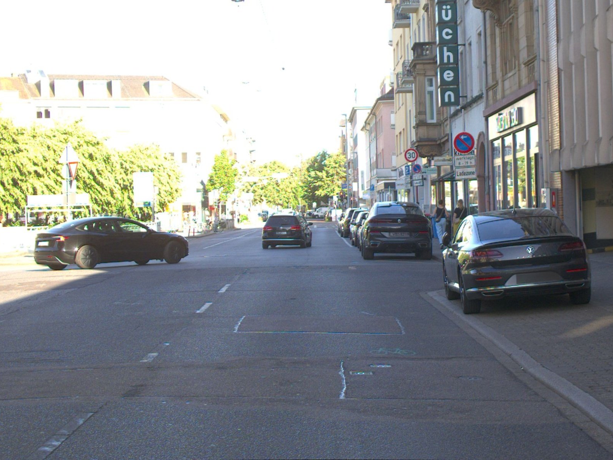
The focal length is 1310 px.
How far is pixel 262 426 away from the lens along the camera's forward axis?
9360mm

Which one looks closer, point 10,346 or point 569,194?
point 10,346

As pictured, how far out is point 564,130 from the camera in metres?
33.4

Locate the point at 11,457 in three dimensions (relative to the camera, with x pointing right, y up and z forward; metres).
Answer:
(-1.85, -1.42, 8.29)

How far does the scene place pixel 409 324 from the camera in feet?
58.1

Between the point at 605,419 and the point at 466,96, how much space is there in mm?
41774

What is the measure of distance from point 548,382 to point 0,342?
7348 millimetres

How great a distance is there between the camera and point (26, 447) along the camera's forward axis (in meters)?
8.58

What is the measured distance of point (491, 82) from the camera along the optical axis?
155ft

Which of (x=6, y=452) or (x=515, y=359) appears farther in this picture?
(x=515, y=359)

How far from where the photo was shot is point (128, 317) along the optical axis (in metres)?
19.0

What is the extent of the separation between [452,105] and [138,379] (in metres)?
50.8

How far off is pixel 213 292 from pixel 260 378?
39.7 feet

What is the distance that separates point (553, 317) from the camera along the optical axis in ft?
57.9

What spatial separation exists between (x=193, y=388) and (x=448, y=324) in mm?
7264

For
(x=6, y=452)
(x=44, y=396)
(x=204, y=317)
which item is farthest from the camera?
(x=204, y=317)

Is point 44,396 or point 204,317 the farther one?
point 204,317

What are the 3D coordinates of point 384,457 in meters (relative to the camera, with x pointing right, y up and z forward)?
(0.49, -1.43, 8.30)

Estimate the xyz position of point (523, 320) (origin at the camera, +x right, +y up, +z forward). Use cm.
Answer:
(292, -122, 1767)

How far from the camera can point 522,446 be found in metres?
8.78

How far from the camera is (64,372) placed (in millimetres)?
12708

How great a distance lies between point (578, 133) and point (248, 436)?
2351 centimetres

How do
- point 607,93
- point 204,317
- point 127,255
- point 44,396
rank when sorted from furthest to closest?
point 127,255 → point 607,93 → point 204,317 → point 44,396
